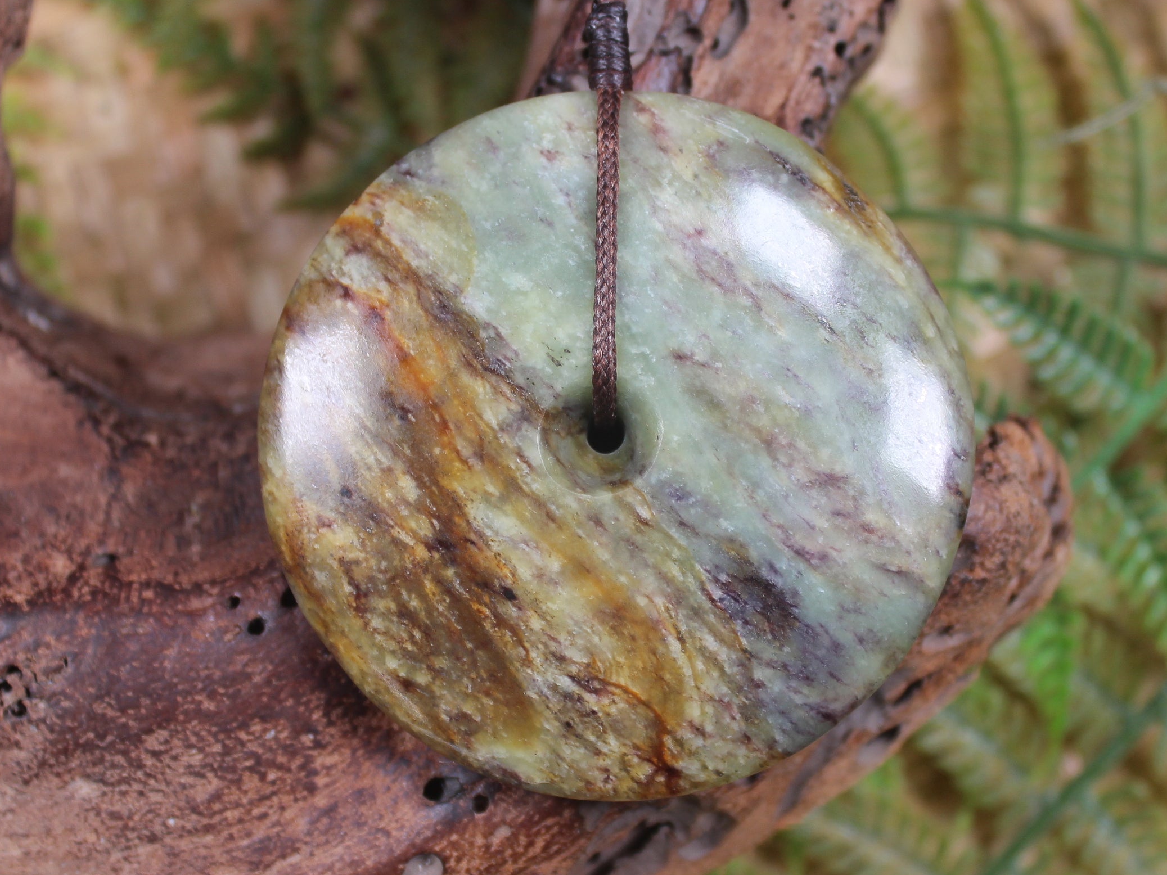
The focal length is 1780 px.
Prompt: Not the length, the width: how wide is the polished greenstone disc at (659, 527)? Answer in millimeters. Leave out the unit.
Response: 50

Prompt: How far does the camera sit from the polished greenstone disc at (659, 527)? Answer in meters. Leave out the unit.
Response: 0.124

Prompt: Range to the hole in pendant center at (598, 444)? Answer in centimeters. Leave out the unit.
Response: 12.6

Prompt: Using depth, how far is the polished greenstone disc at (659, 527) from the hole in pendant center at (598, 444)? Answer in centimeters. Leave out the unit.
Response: 0.7

